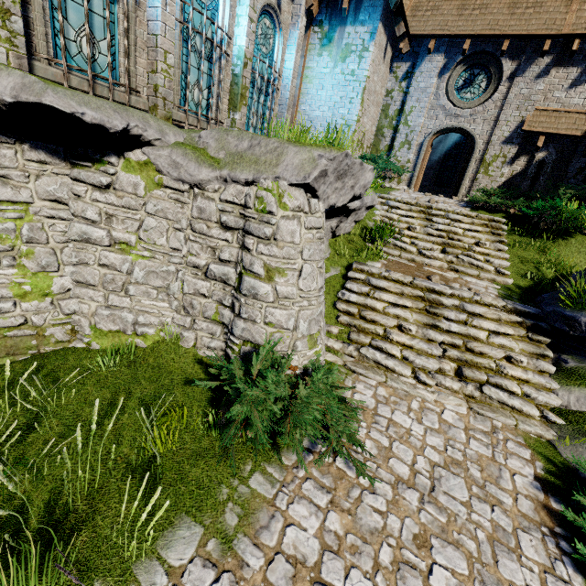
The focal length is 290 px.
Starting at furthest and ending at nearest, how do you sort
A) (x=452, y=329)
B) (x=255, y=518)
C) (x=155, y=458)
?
(x=452, y=329) → (x=155, y=458) → (x=255, y=518)

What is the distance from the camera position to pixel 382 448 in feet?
15.7

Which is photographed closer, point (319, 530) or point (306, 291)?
point (319, 530)

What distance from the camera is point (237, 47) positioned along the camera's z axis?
8.90 meters

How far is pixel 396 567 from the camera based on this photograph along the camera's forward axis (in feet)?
10.9

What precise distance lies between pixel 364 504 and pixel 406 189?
1232 cm

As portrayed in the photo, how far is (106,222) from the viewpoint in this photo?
205 inches

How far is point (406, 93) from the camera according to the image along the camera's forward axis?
1326 centimetres

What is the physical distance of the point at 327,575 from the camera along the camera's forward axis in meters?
3.11

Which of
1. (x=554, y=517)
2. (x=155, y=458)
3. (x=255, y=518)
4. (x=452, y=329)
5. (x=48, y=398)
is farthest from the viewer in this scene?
(x=452, y=329)

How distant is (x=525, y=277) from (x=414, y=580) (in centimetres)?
872

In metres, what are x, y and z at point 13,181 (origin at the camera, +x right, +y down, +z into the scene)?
(-4.34, -1.73, 4.55)

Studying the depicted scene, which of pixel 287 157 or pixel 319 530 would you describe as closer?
pixel 319 530

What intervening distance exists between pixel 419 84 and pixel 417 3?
340 centimetres

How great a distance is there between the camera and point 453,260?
29.6 feet

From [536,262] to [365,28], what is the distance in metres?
10.2

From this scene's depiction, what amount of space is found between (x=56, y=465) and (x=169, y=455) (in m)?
1.25

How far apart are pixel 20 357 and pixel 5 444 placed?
2019 mm

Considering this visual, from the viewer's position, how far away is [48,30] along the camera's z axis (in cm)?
529

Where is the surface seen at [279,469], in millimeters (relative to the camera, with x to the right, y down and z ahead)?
(-183, 2427, 4035)

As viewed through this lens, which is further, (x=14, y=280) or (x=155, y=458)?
(x=14, y=280)

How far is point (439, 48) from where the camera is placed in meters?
12.2

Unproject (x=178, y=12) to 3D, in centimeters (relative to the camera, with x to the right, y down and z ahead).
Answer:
(-279, -681, 711)
